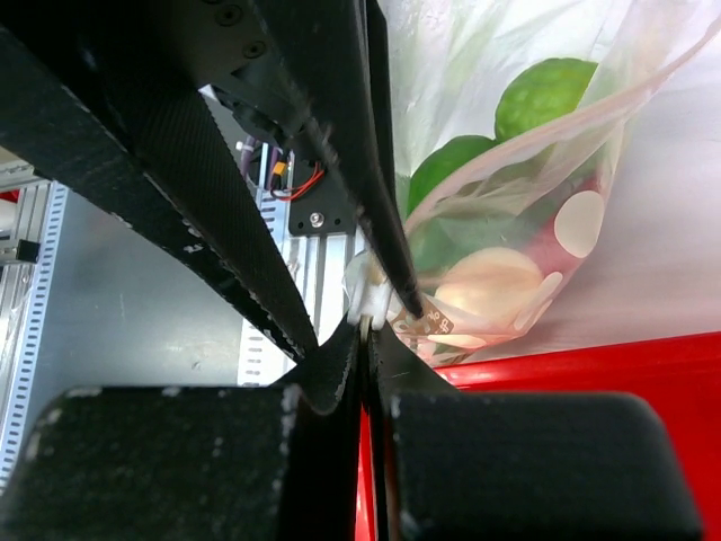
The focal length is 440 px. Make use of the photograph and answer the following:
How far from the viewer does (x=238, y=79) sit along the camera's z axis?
0.314 metres

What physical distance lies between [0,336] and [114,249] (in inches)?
9.43

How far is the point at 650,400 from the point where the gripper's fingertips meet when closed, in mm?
247

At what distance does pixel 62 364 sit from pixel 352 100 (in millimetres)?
617

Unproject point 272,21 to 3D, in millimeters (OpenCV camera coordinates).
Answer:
(-15, -41, 71)

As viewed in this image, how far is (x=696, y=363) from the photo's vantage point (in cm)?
27.9

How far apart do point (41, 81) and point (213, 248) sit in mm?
40

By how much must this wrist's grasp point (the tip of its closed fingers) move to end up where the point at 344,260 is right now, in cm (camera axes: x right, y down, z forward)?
(-1.9, -2.8, 26.0)

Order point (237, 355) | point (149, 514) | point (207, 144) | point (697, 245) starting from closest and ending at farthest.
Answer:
point (149, 514) < point (207, 144) < point (697, 245) < point (237, 355)

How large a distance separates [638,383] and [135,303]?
0.505 metres

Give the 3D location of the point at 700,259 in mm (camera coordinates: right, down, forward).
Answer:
(230, -9, 300)

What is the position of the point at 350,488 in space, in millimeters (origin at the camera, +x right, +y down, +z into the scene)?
(-2, 34, 70)

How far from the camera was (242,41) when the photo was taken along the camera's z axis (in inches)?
4.81

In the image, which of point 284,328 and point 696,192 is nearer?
point 284,328

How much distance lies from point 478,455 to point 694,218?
0.358 m

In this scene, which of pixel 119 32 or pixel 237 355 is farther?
pixel 237 355

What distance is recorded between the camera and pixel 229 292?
0.105m

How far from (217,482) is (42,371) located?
26.67 inches

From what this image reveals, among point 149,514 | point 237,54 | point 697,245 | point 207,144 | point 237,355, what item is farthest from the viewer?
point 237,355

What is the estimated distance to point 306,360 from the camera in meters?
0.098

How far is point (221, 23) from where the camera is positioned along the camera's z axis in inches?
4.45

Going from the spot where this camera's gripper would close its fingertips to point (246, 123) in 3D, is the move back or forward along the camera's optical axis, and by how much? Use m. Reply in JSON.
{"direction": "forward", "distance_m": 0.185}

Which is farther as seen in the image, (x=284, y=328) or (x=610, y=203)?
(x=610, y=203)

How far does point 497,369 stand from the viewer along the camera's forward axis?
0.272 m

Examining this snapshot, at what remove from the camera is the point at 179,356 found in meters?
0.467

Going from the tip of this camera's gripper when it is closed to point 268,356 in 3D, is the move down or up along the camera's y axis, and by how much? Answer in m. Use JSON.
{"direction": "down", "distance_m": 0.063}

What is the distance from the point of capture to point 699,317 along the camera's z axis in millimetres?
293
